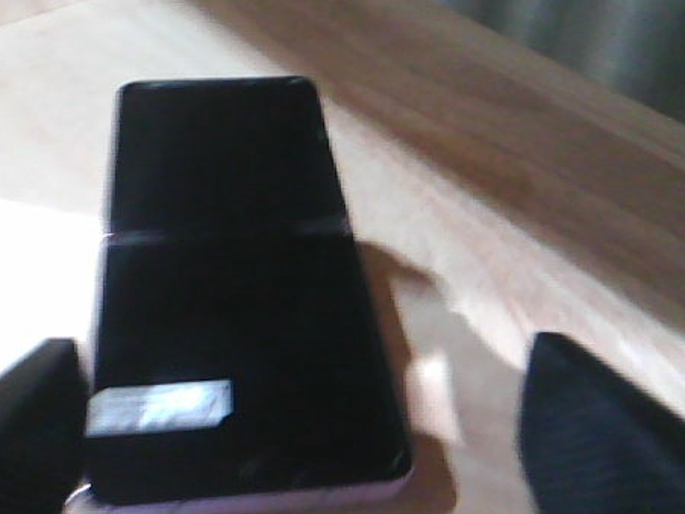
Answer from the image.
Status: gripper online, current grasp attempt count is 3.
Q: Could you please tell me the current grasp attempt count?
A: The current grasp attempt count is 3.
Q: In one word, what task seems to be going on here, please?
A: Grasping
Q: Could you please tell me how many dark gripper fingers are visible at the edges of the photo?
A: Two gripper fingers
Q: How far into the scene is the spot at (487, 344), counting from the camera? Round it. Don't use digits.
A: twenty-two centimetres
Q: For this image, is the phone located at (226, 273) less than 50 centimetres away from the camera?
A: yes
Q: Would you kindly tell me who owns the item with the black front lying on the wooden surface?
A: I'm sorry, but I can't tell who owns it from the photo.
